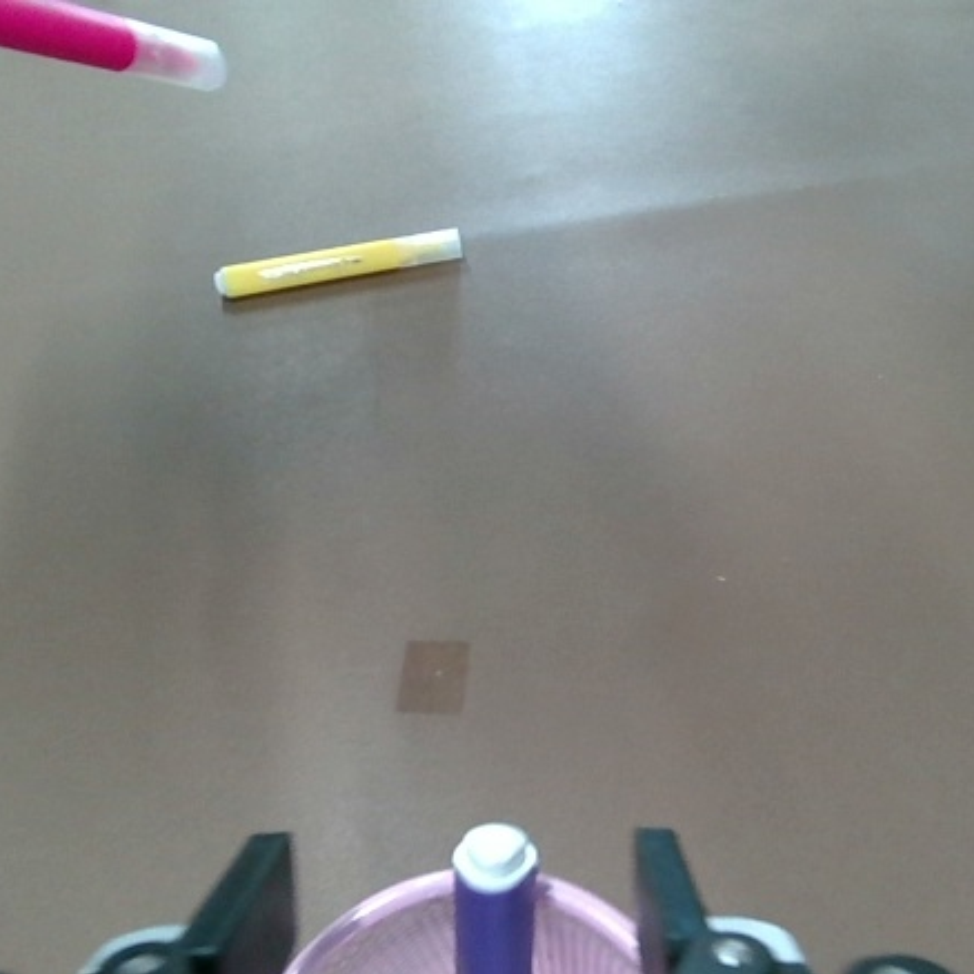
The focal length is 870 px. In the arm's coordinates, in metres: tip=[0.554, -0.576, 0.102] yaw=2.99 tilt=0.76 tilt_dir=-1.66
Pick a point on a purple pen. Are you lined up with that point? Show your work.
Purple pen: at (494, 946)
Going straight down, the gripper lands at: (464, 869)
Offset right in the image ≈ 0.006 m
Offset up in the image ≈ -0.014 m
Image right, in the arm's axes = (cos(yaw), sin(yaw)) = (cos(2.99), sin(2.99)) = (-0.989, 0.151)
Image up, in the arm's axes = (-sin(yaw), cos(yaw)) = (-0.151, -0.989)
Move = offset right × image right + offset up × image up = 0.006 × (-0.989, 0.151) + (-0.014) × (-0.151, -0.989) = (-0.004, 0.015) m
Goal = tip + move = (0.554, -0.576) + (-0.004, 0.015) = (0.550, -0.561) m
Distance to move = √((-0.004)² + 0.015²) = 0.016 m
Lined up (within 0.02 m)? 0.016 < 0.02, so yes
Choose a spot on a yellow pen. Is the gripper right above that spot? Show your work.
Yellow pen: at (339, 265)
Going straight down, the gripper lands at: (464, 869)
Offset right in the image ≈ -0.090 m
Offset up in the image ≈ 0.357 m
Image right, in the arm's axes = (cos(yaw), sin(yaw)) = (cos(2.99), sin(2.99)) = (-0.989, 0.151)
Image up, in the arm's axes = (-sin(yaw), cos(yaw)) = (-0.151, -0.989)
Move = offset right × image right + offset up × image up = -0.090 × (-0.989, 0.151) + 0.357 × (-0.151, -0.989) = (0.035, -0.367) m
Goal = tip + move = (0.554, -0.576) + (0.035, -0.367) = (0.589, -0.943) m
Distance to move = √(0.035² + (-0.367)²) = 0.369 m
Lined up (within 0.02 m)? 0.369 ≥ 0.02, so no
